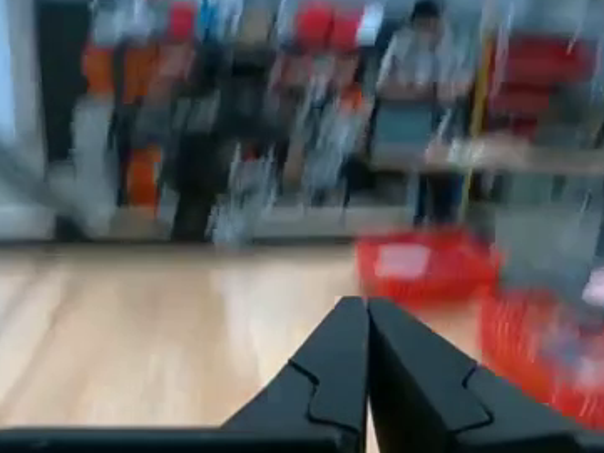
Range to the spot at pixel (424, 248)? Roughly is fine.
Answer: roughly 0.68 metres
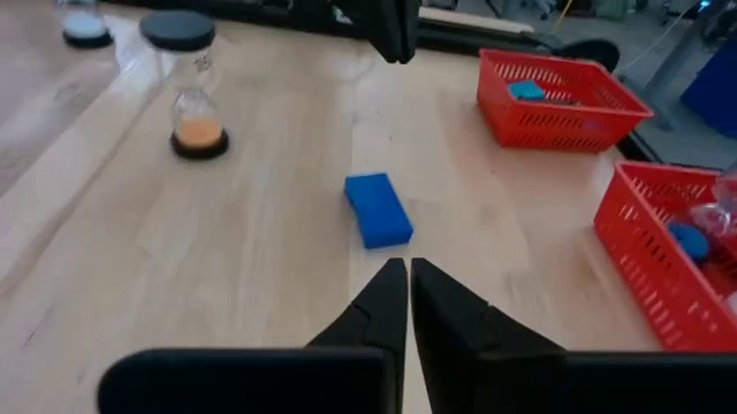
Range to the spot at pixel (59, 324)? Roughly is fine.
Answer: roughly 0.20 metres
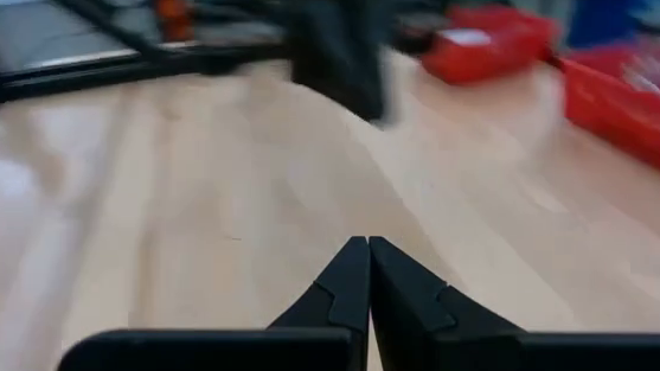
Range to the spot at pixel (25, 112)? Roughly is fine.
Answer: roughly 0.50 metres
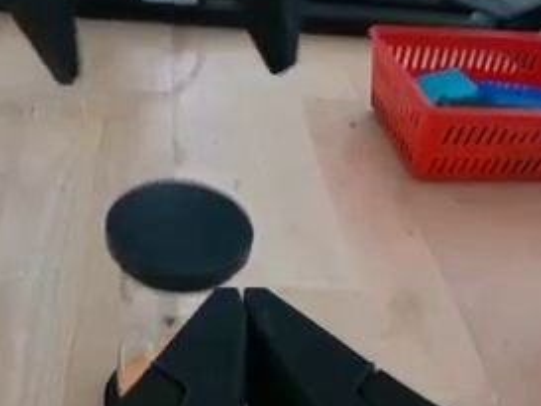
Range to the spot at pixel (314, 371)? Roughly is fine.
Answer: roughly 0.08 metres
